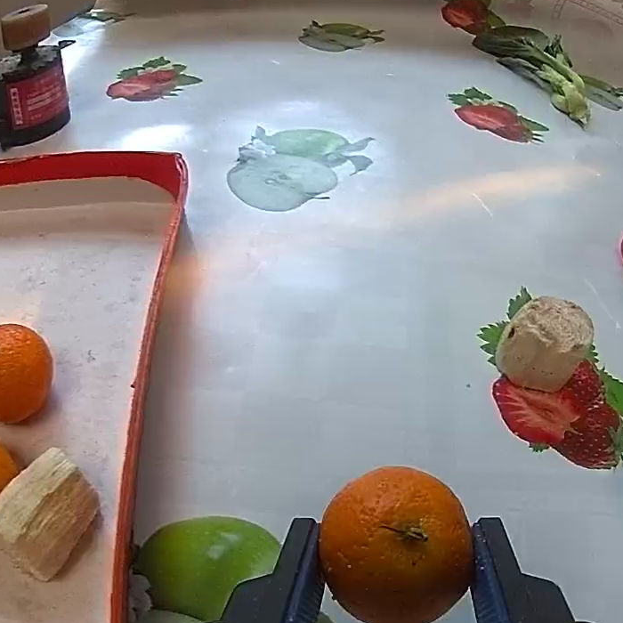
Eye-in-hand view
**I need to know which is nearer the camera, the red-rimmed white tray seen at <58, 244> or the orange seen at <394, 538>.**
the orange

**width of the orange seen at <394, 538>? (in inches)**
1.3 inches

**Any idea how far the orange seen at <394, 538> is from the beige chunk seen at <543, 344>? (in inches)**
4.9 inches

